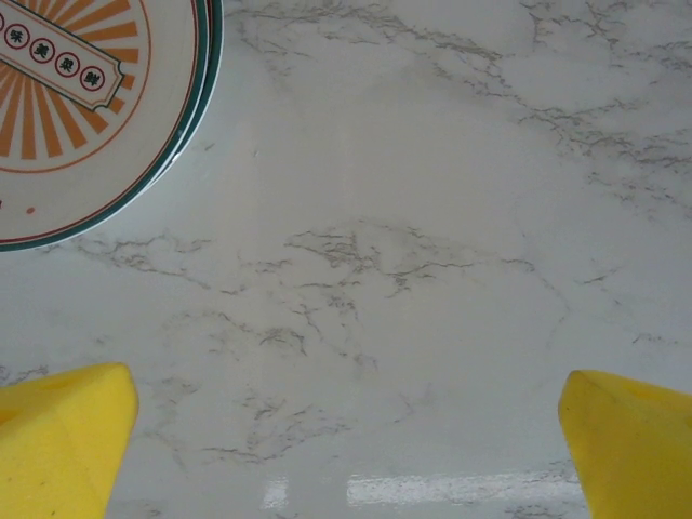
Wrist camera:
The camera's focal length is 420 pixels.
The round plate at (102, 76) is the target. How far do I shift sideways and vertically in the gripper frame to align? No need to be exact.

0.12 m to the left, then 0.05 m up

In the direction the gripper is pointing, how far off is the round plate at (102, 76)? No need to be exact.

Roughly 0.16 m

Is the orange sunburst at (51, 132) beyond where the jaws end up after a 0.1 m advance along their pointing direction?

Yep

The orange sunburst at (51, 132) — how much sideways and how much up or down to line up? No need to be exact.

0.15 m to the left, then 0.02 m up

